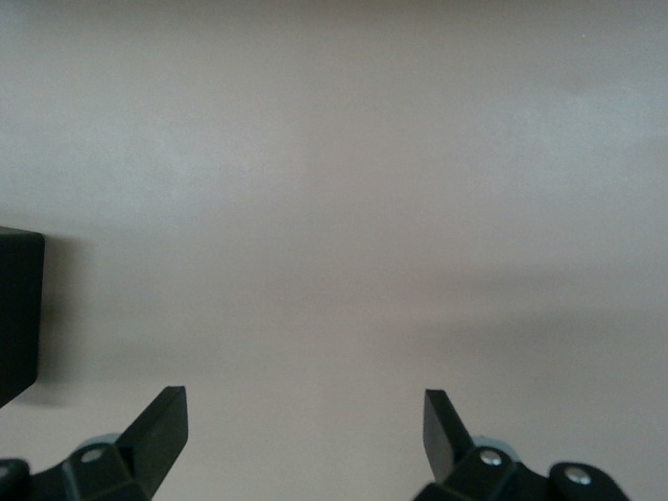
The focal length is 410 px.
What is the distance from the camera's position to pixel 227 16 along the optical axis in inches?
20.65

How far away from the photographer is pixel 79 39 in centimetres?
53.1

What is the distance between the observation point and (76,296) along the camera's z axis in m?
0.567

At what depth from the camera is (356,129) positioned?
1.758 feet

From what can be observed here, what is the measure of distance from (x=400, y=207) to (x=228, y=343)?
12.07 inches

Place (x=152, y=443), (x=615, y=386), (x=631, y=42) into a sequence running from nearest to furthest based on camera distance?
(x=152, y=443) → (x=631, y=42) → (x=615, y=386)

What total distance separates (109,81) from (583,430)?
0.817m

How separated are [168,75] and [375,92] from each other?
10.85 inches

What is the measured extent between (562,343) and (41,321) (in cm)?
73.8

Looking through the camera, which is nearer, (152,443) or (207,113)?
(152,443)

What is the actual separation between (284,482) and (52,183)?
53.7 centimetres

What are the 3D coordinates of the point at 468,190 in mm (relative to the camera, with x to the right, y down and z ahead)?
(176, -83, 541)

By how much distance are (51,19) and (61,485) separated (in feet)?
2.108

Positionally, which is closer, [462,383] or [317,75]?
[317,75]

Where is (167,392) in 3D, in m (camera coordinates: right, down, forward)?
(-0.059, 0.049, 0.139)

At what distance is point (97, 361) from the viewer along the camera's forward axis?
57.5 centimetres

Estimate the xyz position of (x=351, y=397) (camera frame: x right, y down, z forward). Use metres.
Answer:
(0.021, 0.207, 0.574)

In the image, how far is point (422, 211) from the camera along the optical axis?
0.545 meters

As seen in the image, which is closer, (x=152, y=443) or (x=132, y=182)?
(x=152, y=443)

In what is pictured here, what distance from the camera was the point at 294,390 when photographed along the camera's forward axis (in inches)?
22.65

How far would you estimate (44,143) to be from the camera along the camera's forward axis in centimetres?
54.6

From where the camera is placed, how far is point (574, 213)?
54.0 centimetres

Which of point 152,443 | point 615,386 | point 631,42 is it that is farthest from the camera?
point 615,386
